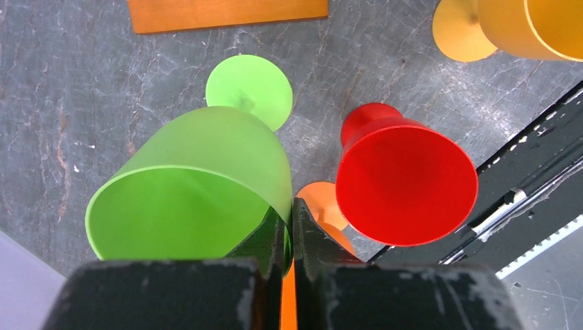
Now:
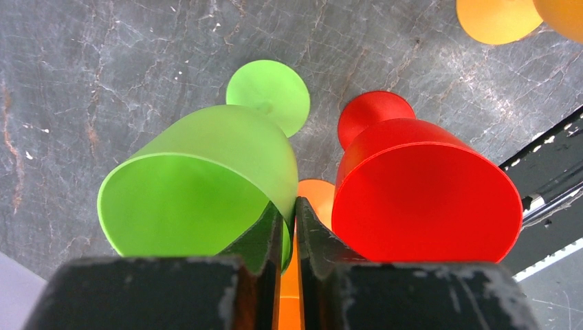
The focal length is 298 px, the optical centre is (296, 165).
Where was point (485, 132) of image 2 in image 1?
[466, 135]
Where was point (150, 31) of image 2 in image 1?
[184, 61]
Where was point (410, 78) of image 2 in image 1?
[400, 91]
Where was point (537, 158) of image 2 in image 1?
[514, 156]
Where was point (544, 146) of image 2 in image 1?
[519, 145]
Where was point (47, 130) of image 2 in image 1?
[93, 146]
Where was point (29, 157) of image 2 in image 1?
[76, 170]
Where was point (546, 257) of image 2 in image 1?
[534, 246]
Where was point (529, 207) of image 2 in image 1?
[512, 201]
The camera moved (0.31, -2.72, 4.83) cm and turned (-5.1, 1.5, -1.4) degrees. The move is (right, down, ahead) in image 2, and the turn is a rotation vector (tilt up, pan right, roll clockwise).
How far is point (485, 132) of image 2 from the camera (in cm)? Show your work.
Same point in image 1: (466, 135)
Lens distortion: small
With the camera's turn undone = (466, 135) rotated by (5.1, -1.5, 1.4) degrees = (459, 113)
Parallax in x = 459 - 485 = -26 px
Pixels from centre = 459 - 296 = 163 px
Depth = (focal length * move right - pixels from centre * move ahead) / parallax = (298 * 0.31 - 163 * 4.83) / (-26) = (92.38 - 787.29) / (-26) = -694.91 / (-26) = 26.7 cm
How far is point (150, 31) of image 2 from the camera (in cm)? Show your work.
Same point in image 1: (184, 61)
Lens distortion: small
With the camera's turn undone = (184, 61) rotated by (5.1, -1.5, 1.4) degrees = (174, 26)
Parallax in x = 174 - 150 = 24 px
Pixels from centre = 174 - 296 = -122 px
Depth = (focal length * move right - pixels from centre * move ahead) / parallax = (298 * 0.31 - (-122) * 4.83) / 24 = (92.38 - (-589.26)) / 24 = 681.64 / 24 = 28.4 cm
